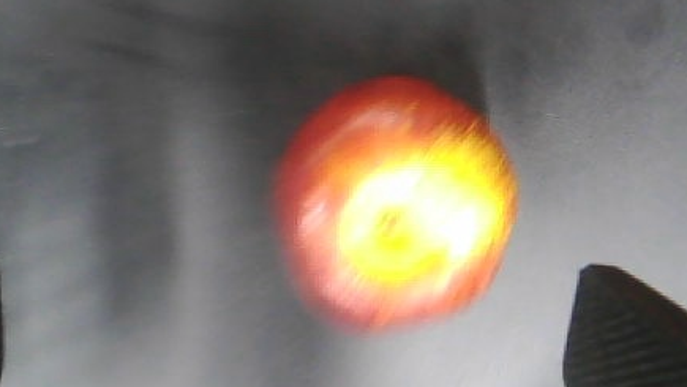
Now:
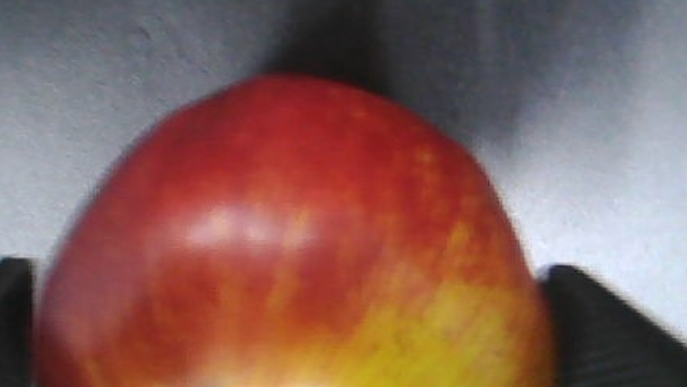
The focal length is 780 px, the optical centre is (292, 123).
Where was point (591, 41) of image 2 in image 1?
[524, 104]
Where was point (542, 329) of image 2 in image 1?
on the gripper
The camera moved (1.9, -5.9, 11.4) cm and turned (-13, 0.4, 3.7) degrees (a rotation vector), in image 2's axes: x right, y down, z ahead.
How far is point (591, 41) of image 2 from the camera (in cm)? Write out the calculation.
Match in image 1: (524, 104)
Lens distortion: small
Without the rotation = (524, 104) rotated by (13, -0.4, -3.7) degrees = (518, -92)
Parallax in y = -92 − 41 = -133 px
Pixels from centre = -92 − 123 = -215 px
Depth = (focal length × move down − pixels from centre × move ahead) / parallax = (780 × (-5.9) − (-215) × 11.4) / (-133) = (-4602 − (-2451)) / (-133) = -2151 / (-133) = 16.2 cm
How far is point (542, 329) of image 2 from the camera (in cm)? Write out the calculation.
Match in image 1: it moves with the camera, so can't triangulate
Depth ≈ 10.1 cm
